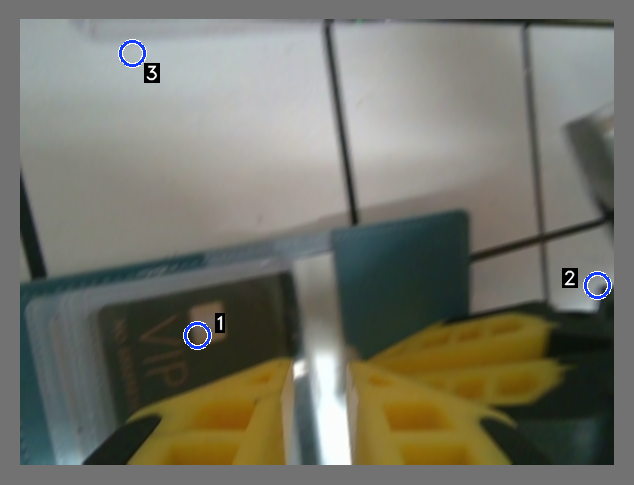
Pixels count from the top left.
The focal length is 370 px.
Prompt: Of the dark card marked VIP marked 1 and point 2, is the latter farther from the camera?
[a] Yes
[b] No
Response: a

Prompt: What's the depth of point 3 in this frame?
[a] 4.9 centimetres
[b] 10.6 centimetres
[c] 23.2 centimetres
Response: b

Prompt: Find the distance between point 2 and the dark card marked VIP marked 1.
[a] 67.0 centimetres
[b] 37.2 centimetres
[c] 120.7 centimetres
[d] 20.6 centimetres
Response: d

